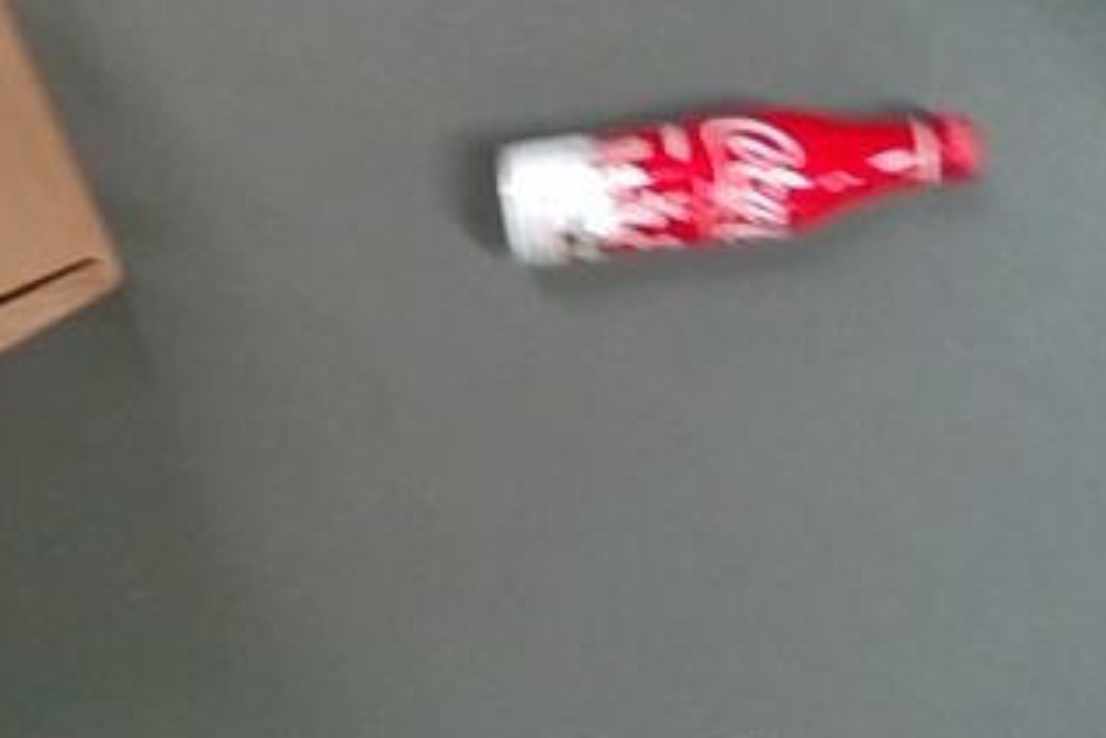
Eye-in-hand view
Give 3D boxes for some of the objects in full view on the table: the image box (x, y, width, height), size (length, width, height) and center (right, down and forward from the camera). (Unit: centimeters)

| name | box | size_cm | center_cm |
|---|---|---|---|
| red coca-cola bottle | [497, 108, 487, 158] | [19.3, 5.1, 5.1] | [7.5, -8.3, 57.8] |

